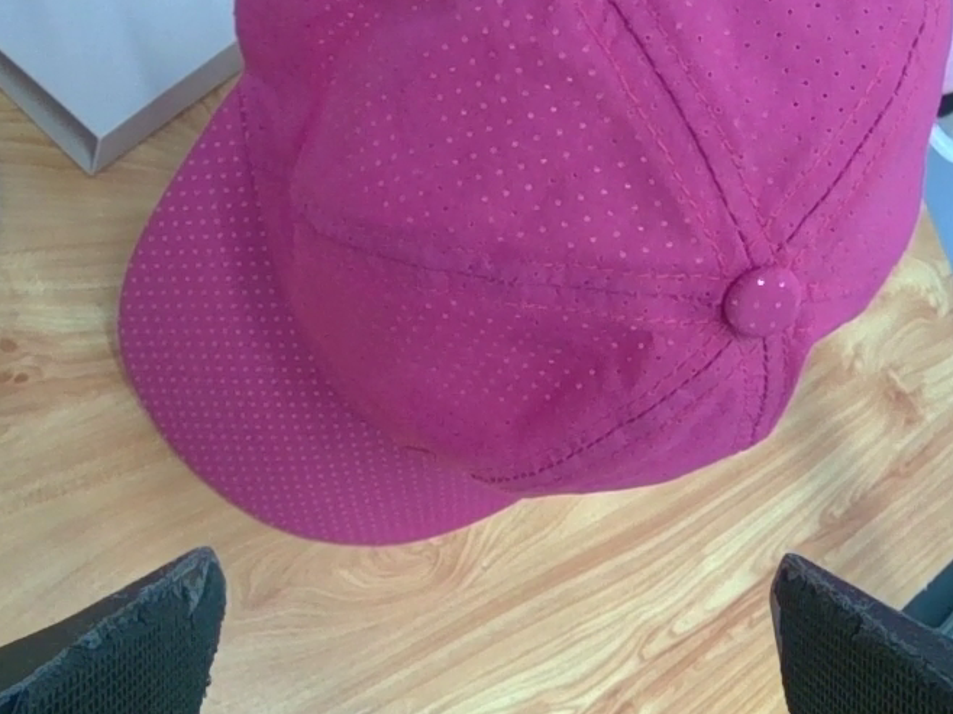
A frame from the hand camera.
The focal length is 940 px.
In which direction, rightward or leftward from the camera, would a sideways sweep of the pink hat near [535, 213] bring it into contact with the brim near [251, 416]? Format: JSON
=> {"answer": "leftward"}
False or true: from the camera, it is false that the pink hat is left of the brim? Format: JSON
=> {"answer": "true"}
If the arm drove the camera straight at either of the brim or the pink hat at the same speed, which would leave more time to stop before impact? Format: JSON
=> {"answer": "the brim"}
